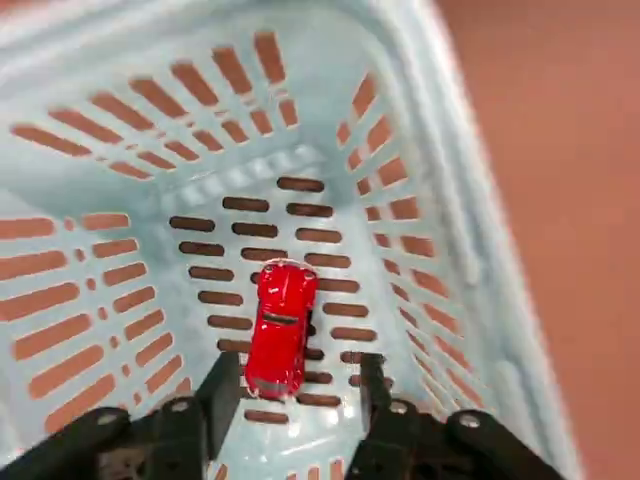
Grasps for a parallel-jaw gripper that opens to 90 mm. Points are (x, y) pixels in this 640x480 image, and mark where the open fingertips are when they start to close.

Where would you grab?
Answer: [[244, 319], [319, 328]]

